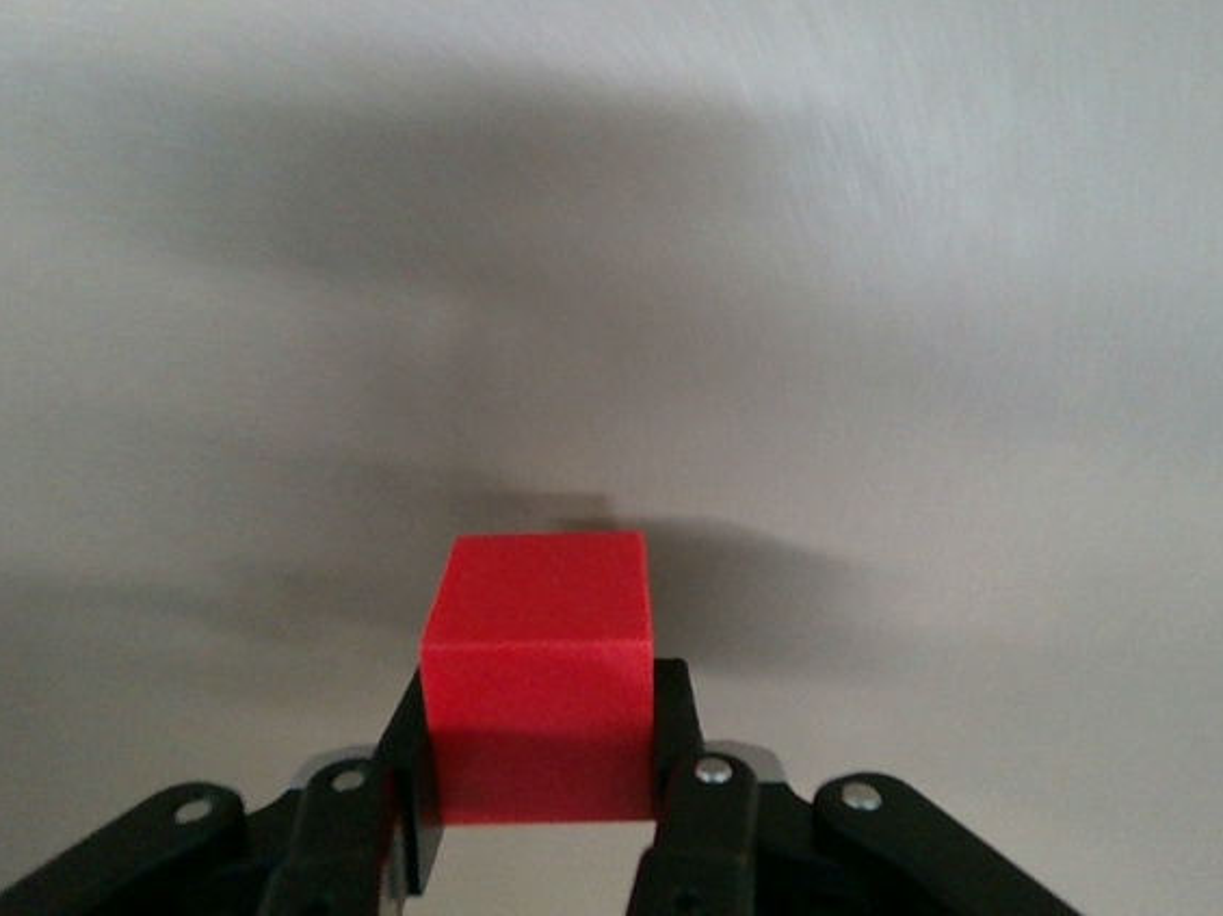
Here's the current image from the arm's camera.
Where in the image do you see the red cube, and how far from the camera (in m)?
(542, 676), 0.123 metres
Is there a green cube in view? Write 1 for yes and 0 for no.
0
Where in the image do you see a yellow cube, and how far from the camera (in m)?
I can't see the yellow cube here.
